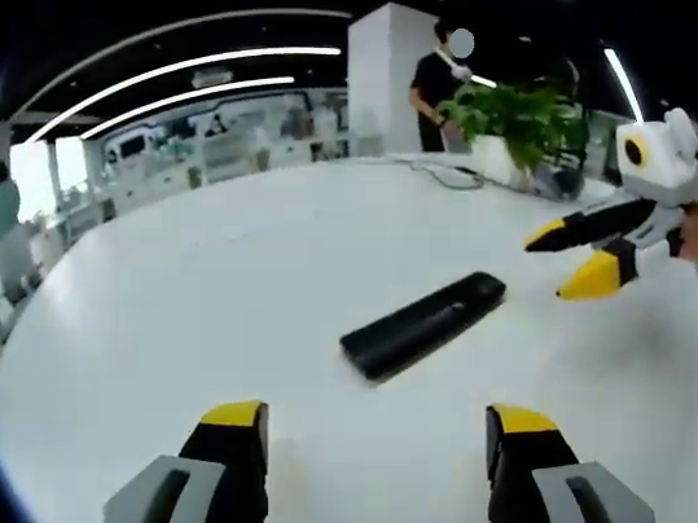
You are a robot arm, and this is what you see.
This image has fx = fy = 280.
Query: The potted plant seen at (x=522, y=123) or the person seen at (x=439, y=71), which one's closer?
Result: the potted plant
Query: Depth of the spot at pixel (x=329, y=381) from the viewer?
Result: It's about 16.2 centimeters away.
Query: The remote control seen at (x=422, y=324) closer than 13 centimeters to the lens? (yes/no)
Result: No.
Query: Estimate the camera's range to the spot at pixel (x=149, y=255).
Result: Depth: 35.4 centimeters.
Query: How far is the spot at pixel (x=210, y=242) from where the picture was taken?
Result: The camera is 36.7 centimeters from the spot at pixel (x=210, y=242).
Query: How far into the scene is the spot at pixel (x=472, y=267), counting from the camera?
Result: The spot at pixel (x=472, y=267) sits about 26.6 centimeters away.
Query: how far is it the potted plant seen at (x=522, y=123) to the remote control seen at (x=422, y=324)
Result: Just about 57.7 centimeters.
